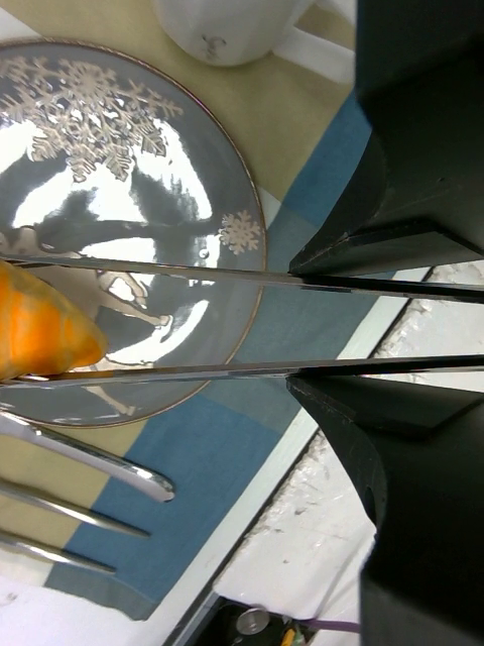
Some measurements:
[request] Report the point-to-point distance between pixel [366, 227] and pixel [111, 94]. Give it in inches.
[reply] 7.5 inches.
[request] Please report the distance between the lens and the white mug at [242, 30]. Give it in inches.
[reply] 6.2 inches.
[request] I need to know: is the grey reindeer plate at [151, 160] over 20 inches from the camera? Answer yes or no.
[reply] No.
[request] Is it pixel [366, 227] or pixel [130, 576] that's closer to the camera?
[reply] Pixel [366, 227].
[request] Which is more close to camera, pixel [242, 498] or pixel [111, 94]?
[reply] Pixel [111, 94].
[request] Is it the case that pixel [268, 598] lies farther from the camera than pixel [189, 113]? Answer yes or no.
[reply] Yes.
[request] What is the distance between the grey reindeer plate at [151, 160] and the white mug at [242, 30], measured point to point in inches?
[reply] 3.4 inches.
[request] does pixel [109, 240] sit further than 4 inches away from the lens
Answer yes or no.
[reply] Yes.
